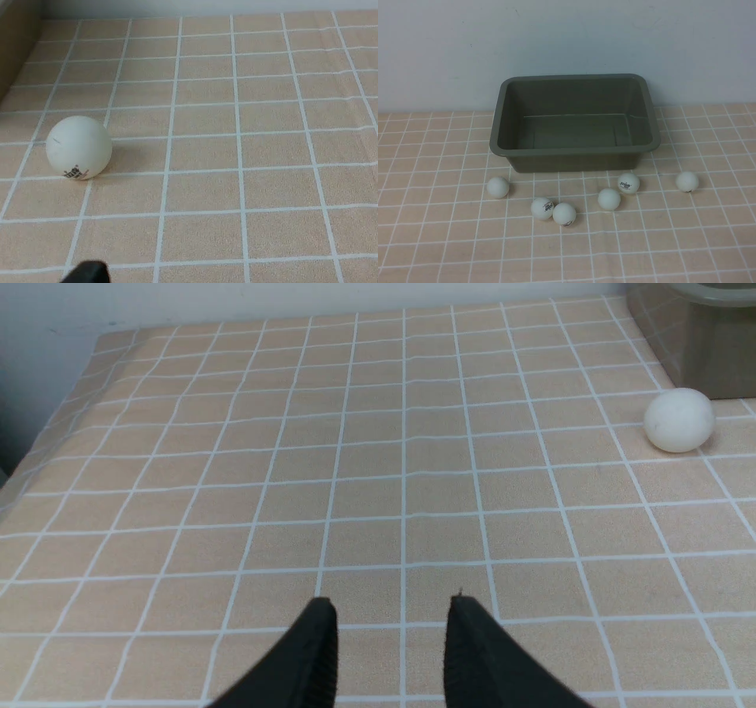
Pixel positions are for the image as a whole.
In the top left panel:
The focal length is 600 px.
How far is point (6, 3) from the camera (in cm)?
39.2
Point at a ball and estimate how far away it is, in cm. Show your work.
Position in the image: (78, 148)
Opposite edges: (45, 147), (112, 147)
Size in pixels = 112 - 45 = 67 px
Physical size ≈ 4.0 cm
Depth = focal length × physical size / size in pixels = 600 × 4.0 / 67 = 35.8 cm
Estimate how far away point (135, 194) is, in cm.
37.0
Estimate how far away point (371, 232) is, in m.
0.336
